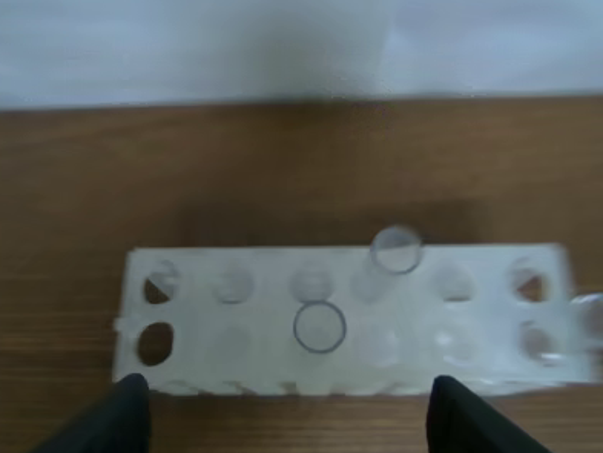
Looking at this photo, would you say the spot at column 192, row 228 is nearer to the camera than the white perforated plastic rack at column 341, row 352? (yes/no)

No

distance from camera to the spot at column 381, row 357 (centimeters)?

Approximately 19.5cm

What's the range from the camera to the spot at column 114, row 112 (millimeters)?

Approximately 346mm

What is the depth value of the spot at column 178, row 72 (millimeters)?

Approximately 323mm

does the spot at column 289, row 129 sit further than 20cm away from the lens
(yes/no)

Yes

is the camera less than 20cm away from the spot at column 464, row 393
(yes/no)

Yes

